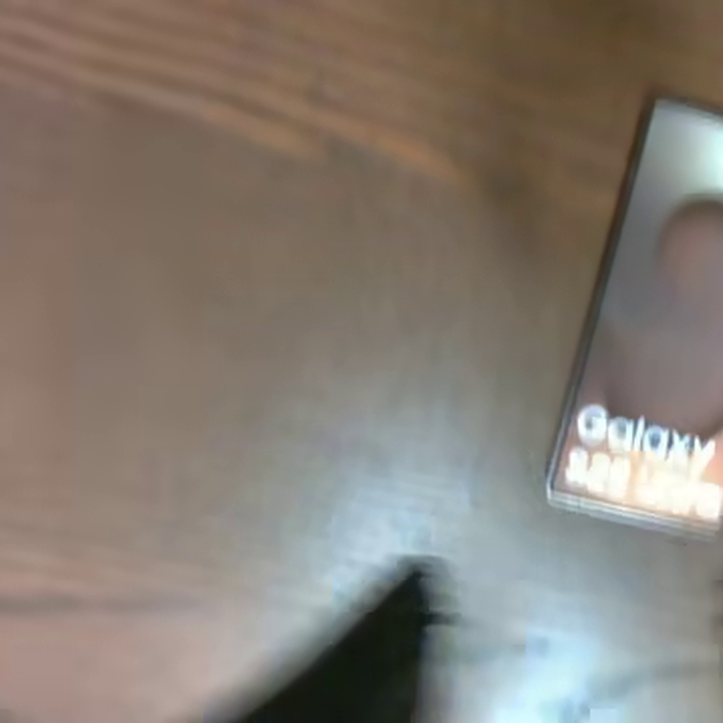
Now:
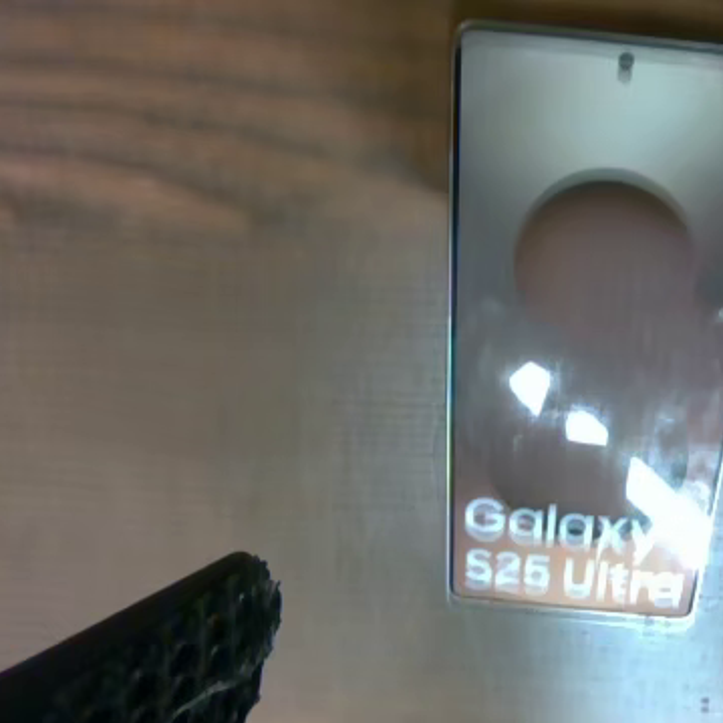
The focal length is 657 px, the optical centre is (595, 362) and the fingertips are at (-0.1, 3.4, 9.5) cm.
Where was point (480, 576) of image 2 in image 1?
[576, 473]
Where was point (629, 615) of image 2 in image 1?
[676, 522]
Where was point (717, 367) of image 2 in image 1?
out of view
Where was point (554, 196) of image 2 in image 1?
[689, 203]
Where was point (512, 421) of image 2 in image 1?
[631, 351]
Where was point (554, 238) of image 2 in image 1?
[685, 231]
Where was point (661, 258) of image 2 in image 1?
out of view
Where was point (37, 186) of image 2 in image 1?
[352, 138]
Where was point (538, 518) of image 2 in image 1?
[630, 427]
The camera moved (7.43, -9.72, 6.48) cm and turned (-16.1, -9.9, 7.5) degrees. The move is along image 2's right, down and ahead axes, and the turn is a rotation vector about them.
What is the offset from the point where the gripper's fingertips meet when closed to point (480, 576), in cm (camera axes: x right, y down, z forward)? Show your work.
Same point in image 1: (576, 473)
Lens distortion: small
Corrected for the turn = (576, 473) rotated by (16.1, 9.9, -7.5) degrees = (693, 281)
Disparity in y = 281 − 576 = -295 px
Pixels from centre = 281 − 362 = -81 px
Depth = (focal length × move down − pixels from centre × move ahead) / disparity = (657 × (-9.72) − (-81) × 6.48) / (-295) = (-6386.04 − (-524.88)) / (-295) = -5861.16 / (-295) = 19.9 cm
Right of the camera = (x − centre x) × depth / focal length = (480 − 595) × 19.9 / 657 = -3.5 cm
Down from the camera = (y − centre y) × depth / focal length = (576 − 362) × 19.9 / 657 = 6.5 cm
Offset = (right, down, depth) − fingertips = (-3.5, 6.5, 19.9) − (-0.1, 3.4, 9.5) = (-3.4, 3.1, 10.4) cm
If I closed now, would that point be between the fingertips? no
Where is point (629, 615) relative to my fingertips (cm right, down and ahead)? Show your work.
Same point in image 1: (676, 522)
Lens distortion: small
Corrected for the turn = (676, 522) rotated by (16.1, 9.9, -7.5) degrees = (800, 317)
Disparity in y = 317 − 615 = -298 px
Pixels from centre = 317 − 362 = -45 px
Depth = (focal length × move down − pixels from centre × move ahead) / disparity = (657 × (-9.72) − (-45) × 6.48) / (-298) = (-6386.04 − (-291.6)) / (-298) = -6094.44 / (-298) = 20.5 cm
Right of the camera = (x − centre x) × depth / focal length = (629 − 595) × 20.5 / 657 = 1.1 cm
Down from the camera = (y − centre y) × depth / focal length = (615 − 362) × 20.5 / 657 = 7.9 cm
Offset = (right, down, depth) − fingertips = (1.1, 7.9, 20.5) − (-0.1, 3.4, 9.5) = (1.2, 4.5, 11.0) cm
If I closed now, would that point be between the fingertips? no
